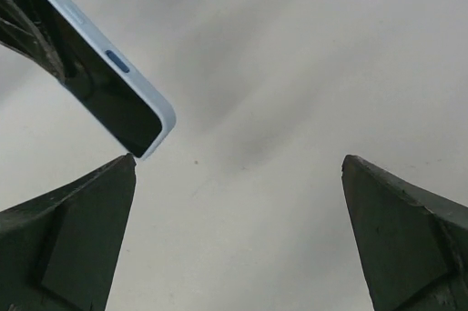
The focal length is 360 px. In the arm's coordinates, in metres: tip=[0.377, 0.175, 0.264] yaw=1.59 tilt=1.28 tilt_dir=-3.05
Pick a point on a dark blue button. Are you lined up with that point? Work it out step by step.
Dark blue button: pixel (113, 56)
Going straight down, the gripper lands at: (293, 223)
Error right in the picture ≈ -0.088 m
Error up in the picture ≈ 0.082 m
Picture right, in the arm's axes = (cos(yaw), sin(yaw)) = (cos(1.59), sin(1.59)) = (-0.019, 1.000)
Picture up, in the arm's axes = (-sin(yaw), cos(yaw)) = (-1.000, -0.019)
Move = error right × picture right + error up × picture up = -0.088 × (-0.019, 1.000) + 0.082 × (-1.000, -0.019) = (-0.080, -0.090) m
Target = tip + move = (0.377, 0.175) + (-0.080, -0.090) = (0.297, 0.085) m
Distance to move = √((-0.080)² + (-0.090)²) = 0.120 m
Lined up (within 0.02 m)? 0.120 ≥ 0.02, so no
